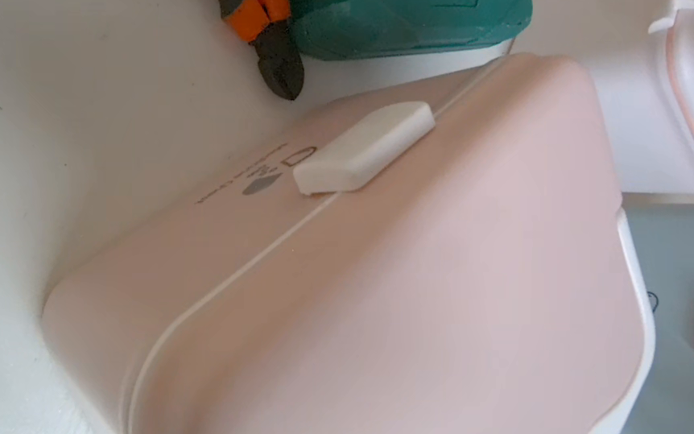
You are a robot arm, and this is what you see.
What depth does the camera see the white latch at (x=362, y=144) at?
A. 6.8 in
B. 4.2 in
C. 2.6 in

A. 6.8 in

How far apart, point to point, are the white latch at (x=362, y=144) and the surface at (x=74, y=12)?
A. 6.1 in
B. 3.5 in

A. 6.1 in

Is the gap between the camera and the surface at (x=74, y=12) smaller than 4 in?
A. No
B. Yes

A. No

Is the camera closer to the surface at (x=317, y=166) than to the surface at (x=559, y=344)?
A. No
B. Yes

B. Yes

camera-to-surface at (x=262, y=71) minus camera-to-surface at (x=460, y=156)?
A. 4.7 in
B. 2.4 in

A. 4.7 in

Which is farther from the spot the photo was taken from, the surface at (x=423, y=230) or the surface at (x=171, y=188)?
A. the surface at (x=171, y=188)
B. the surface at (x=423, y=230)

A. the surface at (x=171, y=188)

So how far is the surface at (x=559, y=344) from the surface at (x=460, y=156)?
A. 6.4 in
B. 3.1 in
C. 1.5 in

B. 3.1 in

